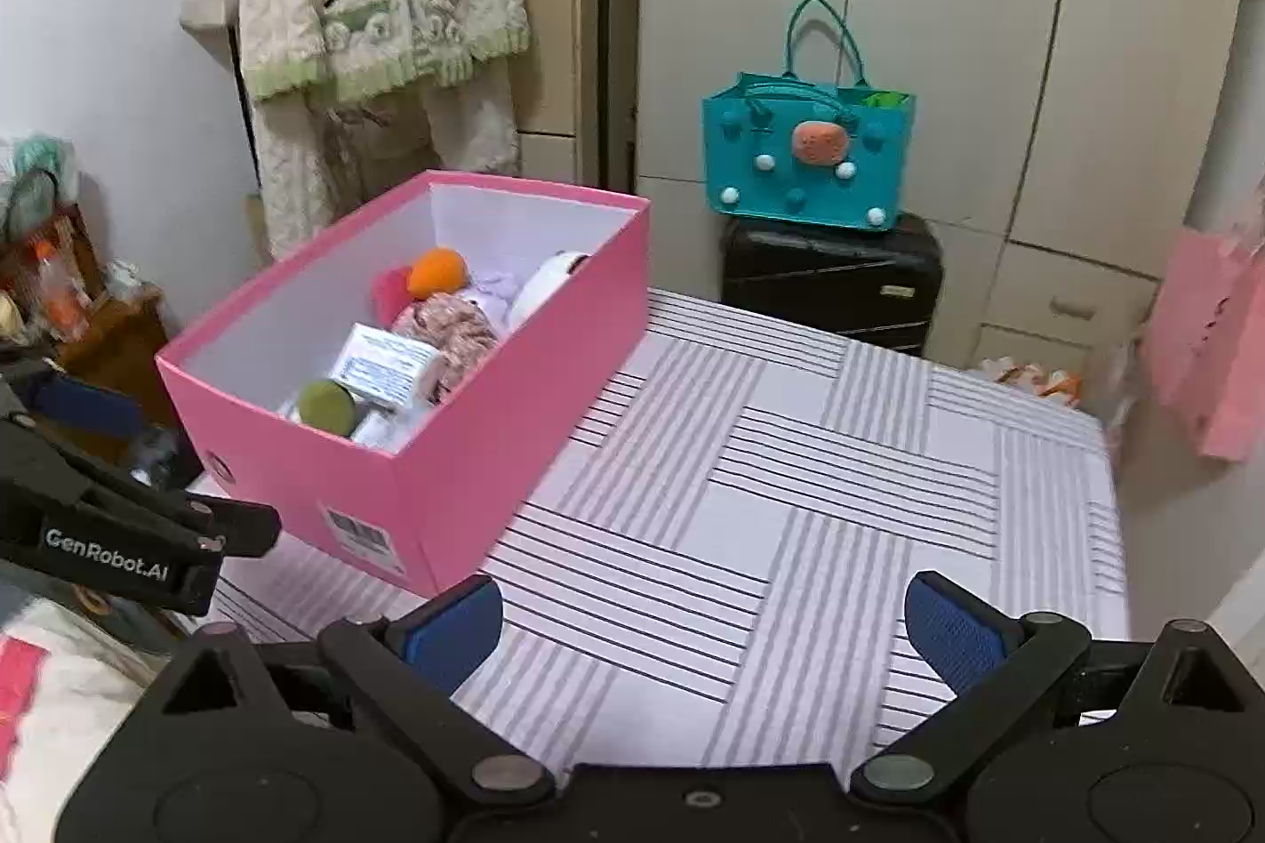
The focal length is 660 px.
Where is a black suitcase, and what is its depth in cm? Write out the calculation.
Position in the image: (832, 275)
Opposite edges: (722, 233), (940, 292)
Size in the image = √((940 − 722)² + (292 − 233)²) = 226 px
Real size ≈ 35.3 cm
Depth = focal length × real size ÷ size in the image = 660 × 35.3 ÷ 226 = 103.1 cm
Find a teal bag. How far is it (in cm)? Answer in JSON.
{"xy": [764, 196], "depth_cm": 97.0}
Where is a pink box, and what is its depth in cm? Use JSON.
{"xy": [463, 457], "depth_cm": 29.8}
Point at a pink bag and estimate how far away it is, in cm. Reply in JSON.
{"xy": [1223, 341], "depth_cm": 69.7}
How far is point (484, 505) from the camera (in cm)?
32.9
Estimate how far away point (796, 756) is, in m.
0.270
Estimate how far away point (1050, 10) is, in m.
0.804
